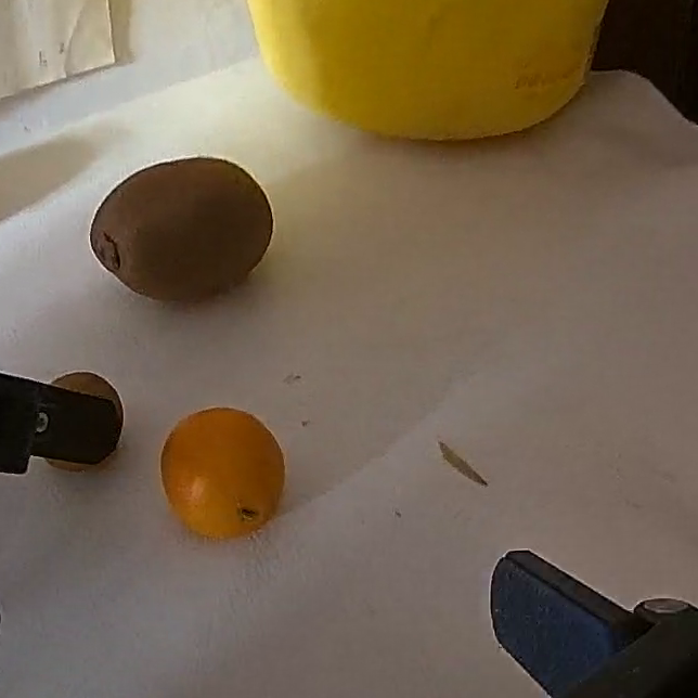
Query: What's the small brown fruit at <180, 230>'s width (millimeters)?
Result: 58 mm
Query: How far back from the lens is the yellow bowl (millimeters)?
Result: 313 mm
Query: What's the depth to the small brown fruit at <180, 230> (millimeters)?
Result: 273 mm
